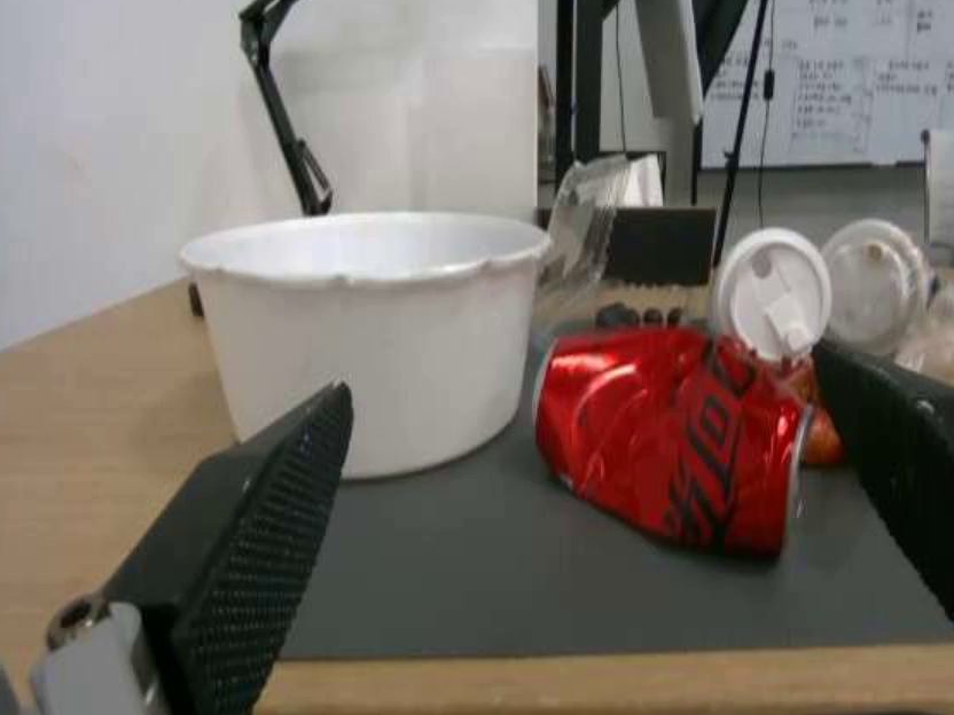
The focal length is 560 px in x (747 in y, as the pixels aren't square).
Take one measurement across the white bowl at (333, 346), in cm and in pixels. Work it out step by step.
Actual size ≈ 16.9 cm
Edges: (214, 351), (526, 339)
Size in the image = √((526 - 214)² + (351 - 339)²) = 312 px
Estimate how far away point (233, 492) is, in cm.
8.2
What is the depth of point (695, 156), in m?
2.462
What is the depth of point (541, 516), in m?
0.279
